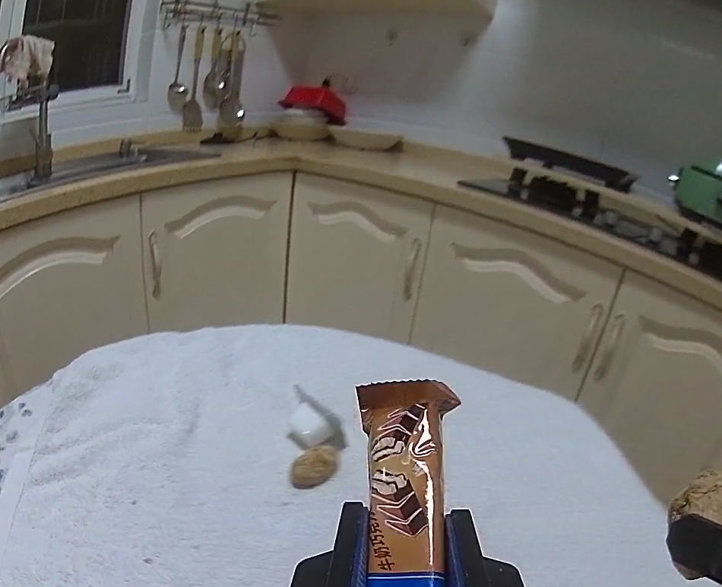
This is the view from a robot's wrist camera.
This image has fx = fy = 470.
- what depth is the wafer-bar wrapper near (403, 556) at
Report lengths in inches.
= 3.6
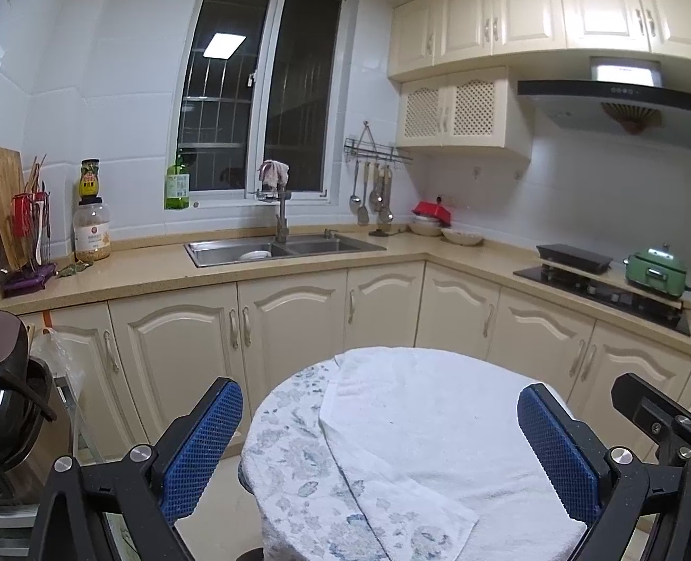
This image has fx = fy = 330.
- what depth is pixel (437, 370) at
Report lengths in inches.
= 21.4
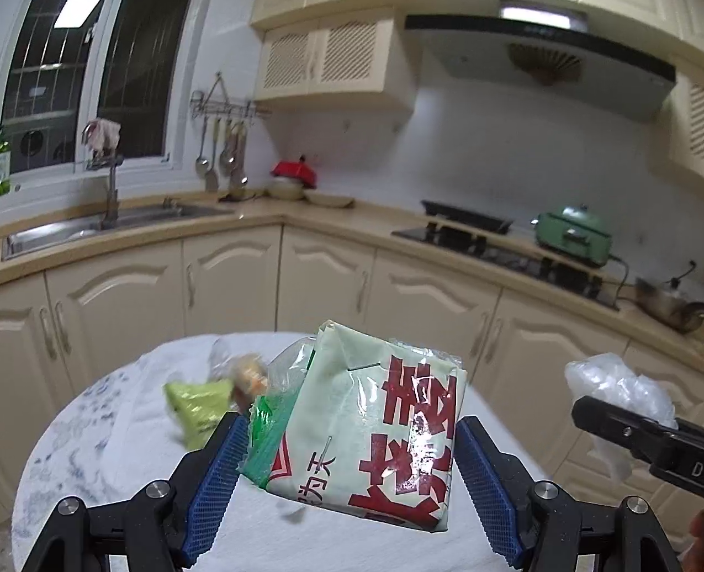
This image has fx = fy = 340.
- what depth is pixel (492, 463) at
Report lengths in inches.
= 3.1
